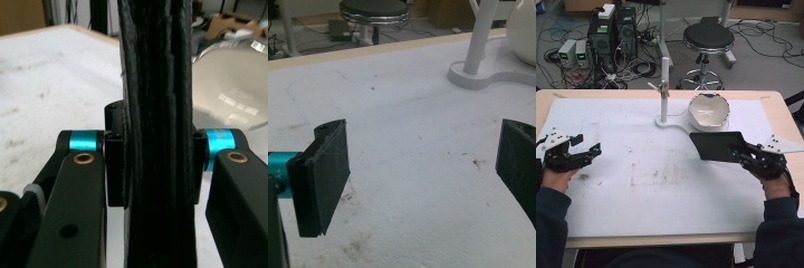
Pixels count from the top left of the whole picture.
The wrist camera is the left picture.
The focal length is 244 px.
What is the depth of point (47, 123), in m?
0.325
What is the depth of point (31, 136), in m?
0.301
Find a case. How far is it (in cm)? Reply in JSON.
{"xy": [157, 67], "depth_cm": 7.0}
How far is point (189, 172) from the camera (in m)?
0.075
